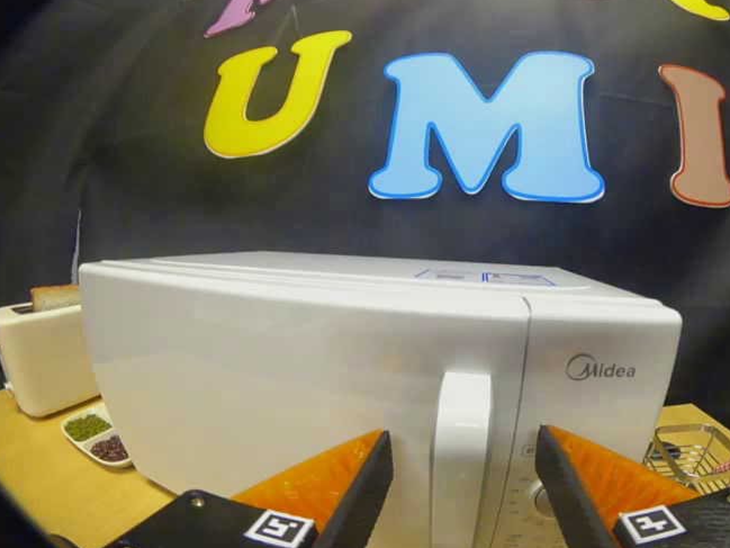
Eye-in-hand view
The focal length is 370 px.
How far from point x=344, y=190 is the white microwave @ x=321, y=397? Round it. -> 17 in
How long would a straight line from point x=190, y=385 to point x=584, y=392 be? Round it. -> 8 in
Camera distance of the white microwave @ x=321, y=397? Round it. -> 6 in
